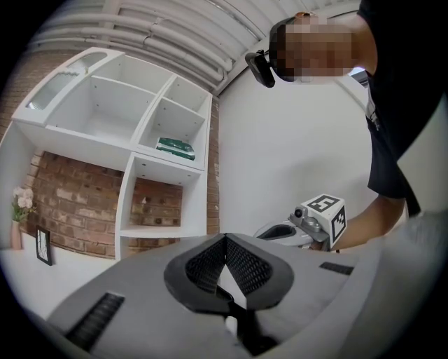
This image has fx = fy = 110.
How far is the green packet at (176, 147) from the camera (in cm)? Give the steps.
True span ~ 16.6 cm
Endpoints: (157, 141), (195, 153)
Span in the image = sqrt((195 - 157)**2 + (153 - 141)**2) = 40 px
Depth = focal length * true span / span in the image = 110 * 16.6 / 40 = 45.7 cm
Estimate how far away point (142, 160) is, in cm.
31.3
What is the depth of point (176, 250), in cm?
6.5
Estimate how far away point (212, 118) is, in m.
1.168
